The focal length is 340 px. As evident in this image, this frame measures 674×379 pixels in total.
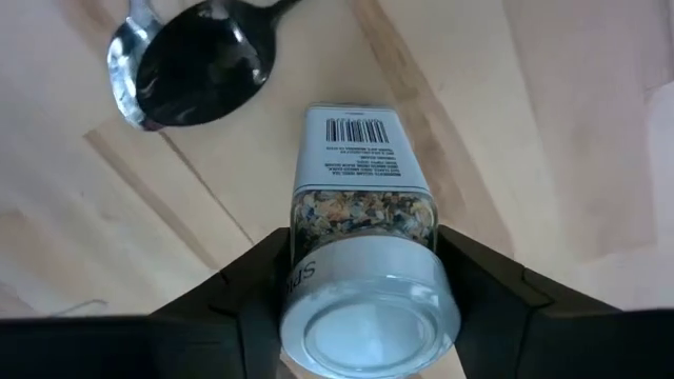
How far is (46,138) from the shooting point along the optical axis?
0.196m

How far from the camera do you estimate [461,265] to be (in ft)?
0.290

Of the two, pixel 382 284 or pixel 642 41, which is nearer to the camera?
pixel 382 284

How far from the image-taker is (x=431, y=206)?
0.312ft

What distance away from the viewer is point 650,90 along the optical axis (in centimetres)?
15.0

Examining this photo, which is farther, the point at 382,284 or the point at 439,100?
the point at 439,100

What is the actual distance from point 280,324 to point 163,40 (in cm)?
12.8

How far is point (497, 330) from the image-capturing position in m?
0.074

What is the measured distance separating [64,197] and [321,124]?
0.637 ft

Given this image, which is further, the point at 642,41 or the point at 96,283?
the point at 96,283

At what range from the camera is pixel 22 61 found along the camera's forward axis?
0.567ft

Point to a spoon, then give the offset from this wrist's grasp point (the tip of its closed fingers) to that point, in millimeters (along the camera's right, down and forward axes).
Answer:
[190,68], offset (-73, -70, 38)

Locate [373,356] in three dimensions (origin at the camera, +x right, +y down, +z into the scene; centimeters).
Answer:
(1.0, 4.3, 8.7)

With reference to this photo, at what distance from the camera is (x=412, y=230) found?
0.092 m

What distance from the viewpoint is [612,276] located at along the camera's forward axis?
0.680 feet

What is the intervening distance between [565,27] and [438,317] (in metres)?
0.135

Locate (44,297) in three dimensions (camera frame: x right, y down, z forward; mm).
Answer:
(-238, 91, 279)

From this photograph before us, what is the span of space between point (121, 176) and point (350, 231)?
0.575ft
